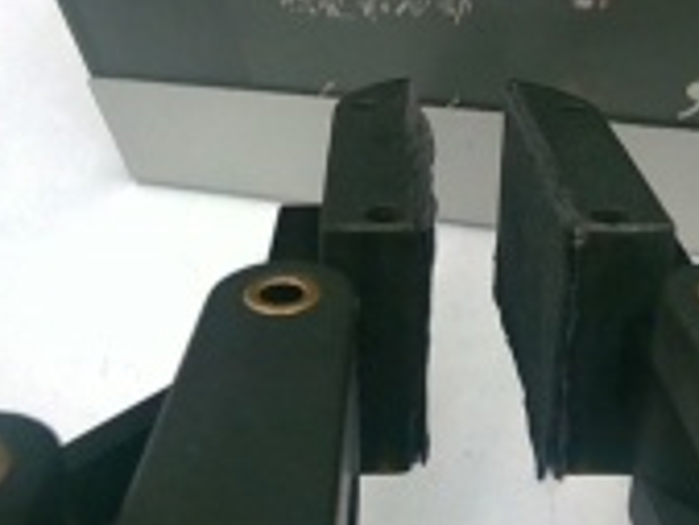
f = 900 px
I want to know how far the spot at pixel (x=411, y=274) is from the camera. Give it in m. Just the number.
0.085
Which is further into the scene, the spot at pixel (x=473, y=489) or the spot at pixel (x=361, y=299)?
spot at pixel (x=473, y=489)
How far does the spot at pixel (x=374, y=312) lie from the point of view of this shot (m)? Just the number.
0.086
The spot at pixel (x=411, y=274) and the spot at pixel (x=361, y=299): distance (m)? Just the number.
0.005
Work out which of the spot at pixel (x=159, y=444) and the spot at pixel (x=531, y=341) is closer to the camera.
spot at pixel (x=159, y=444)
Could you work out the distance between the spot at pixel (x=473, y=489) and the spot at pixel (x=531, y=341) (m)? Just the number.
0.068
